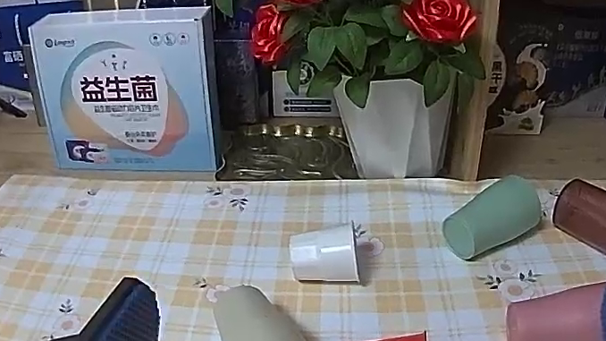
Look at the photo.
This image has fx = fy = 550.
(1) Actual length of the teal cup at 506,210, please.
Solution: 11.8 cm.
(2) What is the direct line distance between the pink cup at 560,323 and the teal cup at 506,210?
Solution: 17.5 cm.
